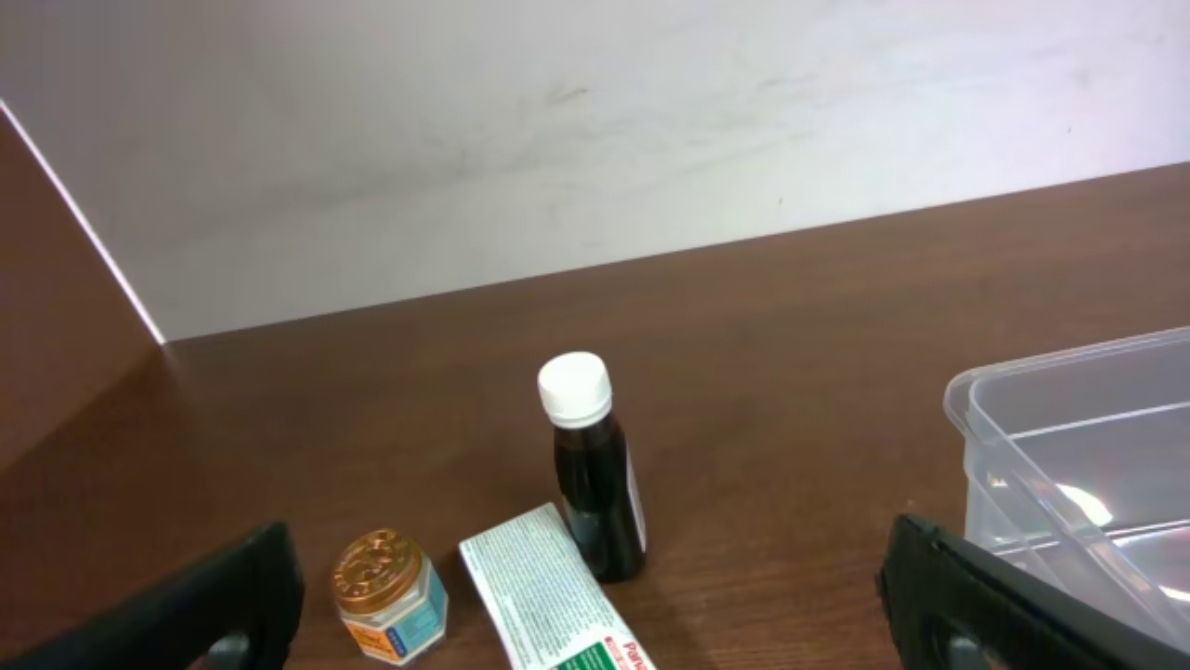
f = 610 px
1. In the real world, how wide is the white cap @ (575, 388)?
Around 2.9 cm, I'd say.
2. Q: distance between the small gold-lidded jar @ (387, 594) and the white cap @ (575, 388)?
They're about 12.1 cm apart.
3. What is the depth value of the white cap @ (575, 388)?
Looks like 25.0 cm.
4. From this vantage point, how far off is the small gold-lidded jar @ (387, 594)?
Its depth is about 25.8 cm.
